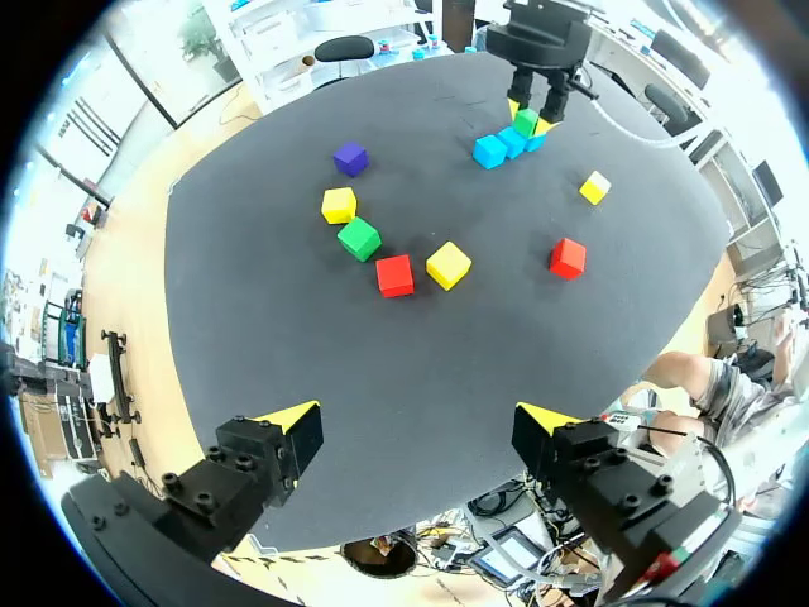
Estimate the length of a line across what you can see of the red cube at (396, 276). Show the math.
True size ≈ 3.2 cm
Opposite edges: (377, 279), (412, 274)
Apparent size = √((412 - 377)² + (279 - 274)²) = 35 px
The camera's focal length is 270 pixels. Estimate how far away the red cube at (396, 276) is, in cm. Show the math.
Distance = focal length × true size / apparent size = 270 × 3.2 / 35 = 24.7 cm
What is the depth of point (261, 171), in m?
0.317
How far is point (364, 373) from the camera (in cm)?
25.1
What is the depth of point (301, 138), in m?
0.328
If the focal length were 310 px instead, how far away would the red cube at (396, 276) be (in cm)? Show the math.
Distance = focal length × true size / apparent size = 310 × 3.2 / 35 = 28.3 cm
